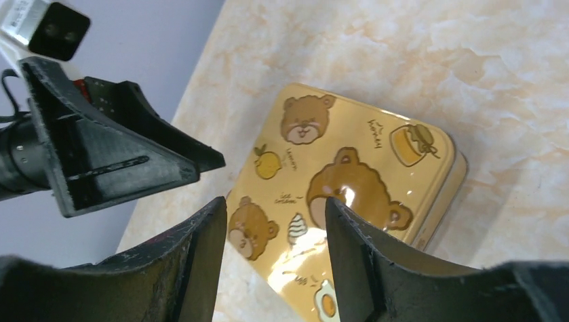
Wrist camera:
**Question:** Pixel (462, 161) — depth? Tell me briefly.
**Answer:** 21.5 cm or so.

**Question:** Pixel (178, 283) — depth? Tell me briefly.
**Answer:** 7.7 cm or so.

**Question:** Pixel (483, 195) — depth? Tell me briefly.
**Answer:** 22.7 cm or so.

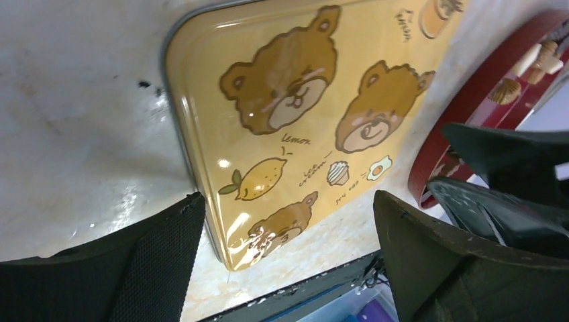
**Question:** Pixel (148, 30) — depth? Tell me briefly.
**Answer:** 9.7 cm or so.

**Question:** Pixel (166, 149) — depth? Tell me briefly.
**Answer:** 13.1 cm or so.

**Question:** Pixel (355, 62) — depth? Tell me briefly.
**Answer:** 15.0 cm or so.

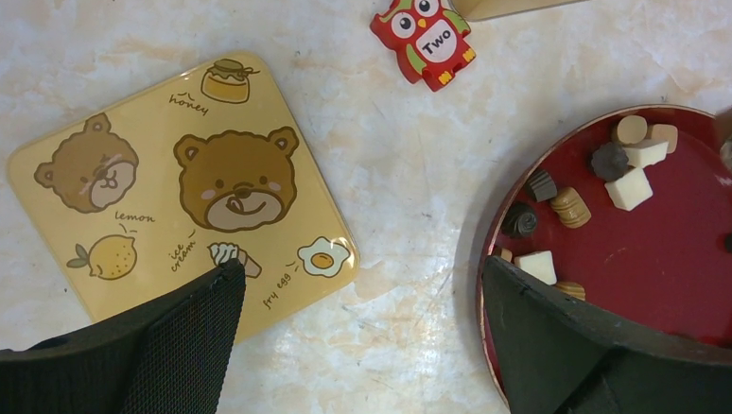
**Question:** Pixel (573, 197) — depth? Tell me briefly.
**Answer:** 31.7 cm or so.

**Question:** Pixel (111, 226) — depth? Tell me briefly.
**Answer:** 26.8 cm or so.

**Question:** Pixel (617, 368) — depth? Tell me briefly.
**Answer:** 7.0 cm or so.

